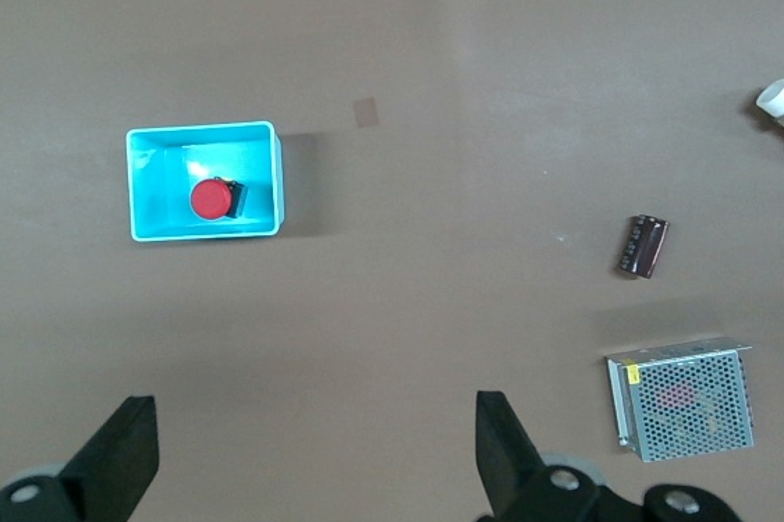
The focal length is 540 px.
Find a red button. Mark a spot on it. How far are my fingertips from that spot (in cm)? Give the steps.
Where the fingertips would meet: pixel (320, 406), depth ≈ 16.4 cm
Red button: pixel (212, 195), depth ≈ 49.8 cm
Forward = object depth - fingertip depth = 49.8 - 16.4 = 33.4 cm
Right of the fingertips ≈ -12.0 cm
Down from the fingertips ≈ -6.9 cm
Distance = √(forward² + right² + down²) = √(33.4² + (-12.0)² + (-6.9)²) = 36.2 cm
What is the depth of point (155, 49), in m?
0.582
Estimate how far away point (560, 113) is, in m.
0.562
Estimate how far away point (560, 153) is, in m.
0.563
